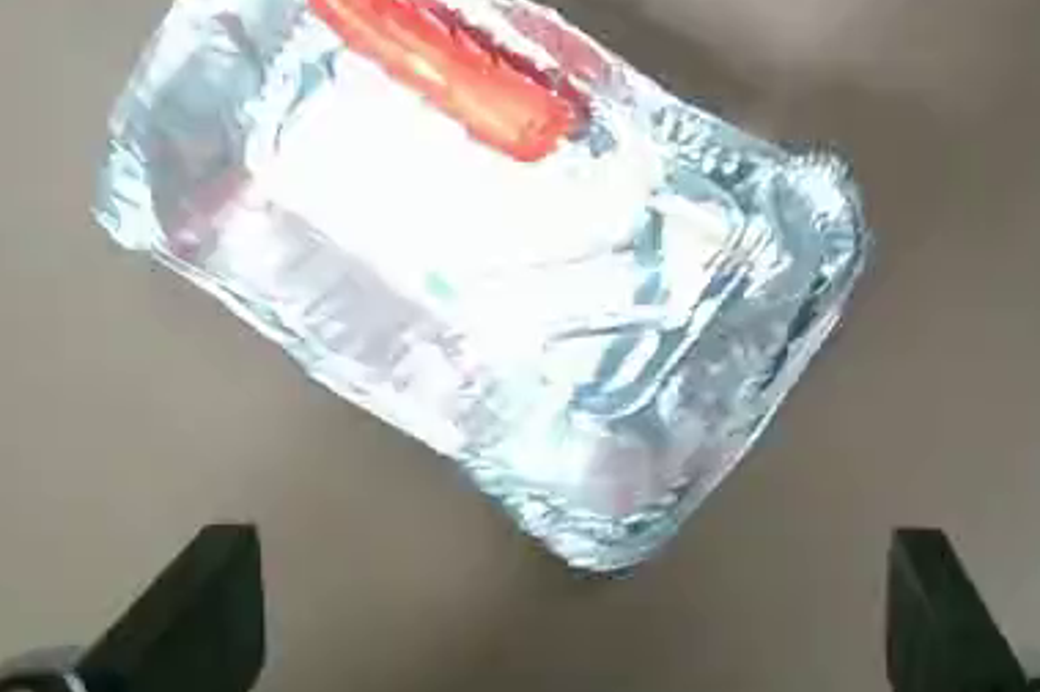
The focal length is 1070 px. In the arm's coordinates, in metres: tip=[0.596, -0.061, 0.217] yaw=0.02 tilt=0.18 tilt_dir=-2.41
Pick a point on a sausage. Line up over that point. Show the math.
Sausage: at (443, 53)
Going straight down, the gripper lands at: (705, 212)
Offset right in the picture: about -0.084 m
Offset up in the picture: about 0.051 m
Picture right, in the arm's axes = (cos(yaw), sin(yaw)) = (cos(0.02), sin(0.02)) = (1.000, 0.020)
Picture up, in the arm's axes = (-sin(yaw), cos(yaw)) = (-0.020, 1.000)
Move = offset right * picture right + offset up * picture up = -0.084 * (1.000, 0.020) + 0.051 * (-0.020, 1.000) = (-0.085, 0.049) m
Target = tip + move = (0.596, -0.061) + (-0.085, 0.049) = (0.511, -0.012) m
Length of the move = sqrt((-0.085)^2 + 0.049^2) = 0.098 m
Lined up already (within 0.02 m)? 0.098 >= 0.02, so no
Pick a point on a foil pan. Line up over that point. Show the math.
Foil pan: at (703, 325)
Going straight down, the gripper lands at: (705, 212)
Offset right in the picture: about -0.001 m
Offset up in the picture: about -0.038 m
Picture right, in the arm's axes = (cos(yaw), sin(yaw)) = (cos(0.02), sin(0.02)) = (1.000, 0.020)
Picture up, in the arm's axes = (-sin(yaw), cos(yaw)) = (-0.020, 1.000)
Move = offset right * picture right + offset up * picture up = -0.001 * (1.000, 0.020) + (-0.038) * (-0.020, 1.000) = (0.000, -0.038) m
Target = tip + move = (0.596, -0.061) + (0.000, -0.038) = (0.596, -0.099) m
Length of the move = sqrt(0.000^2 + (-0.038)^2) = 0.038 m
Lined up already (within 0.02 m)? 0.038 >= 0.02, so no
